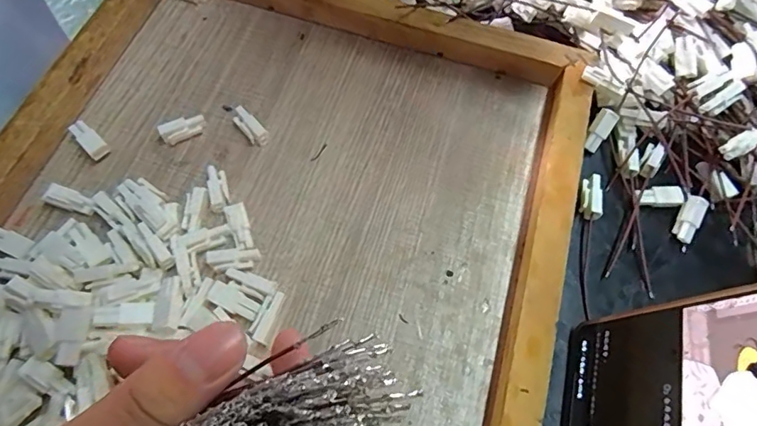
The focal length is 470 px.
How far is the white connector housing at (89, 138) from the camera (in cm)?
26.2
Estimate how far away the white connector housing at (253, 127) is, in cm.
27.1
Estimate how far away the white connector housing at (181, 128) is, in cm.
26.8
